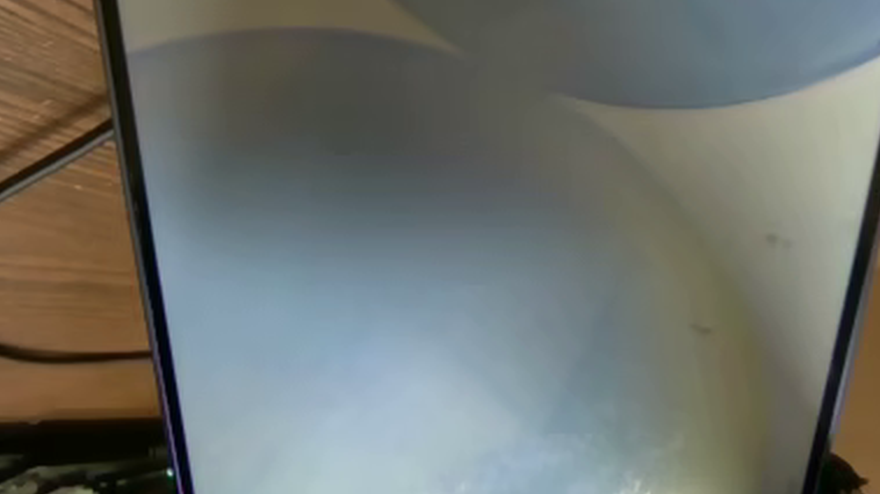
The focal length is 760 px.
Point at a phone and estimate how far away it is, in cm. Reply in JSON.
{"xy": [514, 70], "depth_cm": 6.8}
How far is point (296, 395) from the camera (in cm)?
8.2
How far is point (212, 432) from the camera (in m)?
0.084
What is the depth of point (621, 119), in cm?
7.0
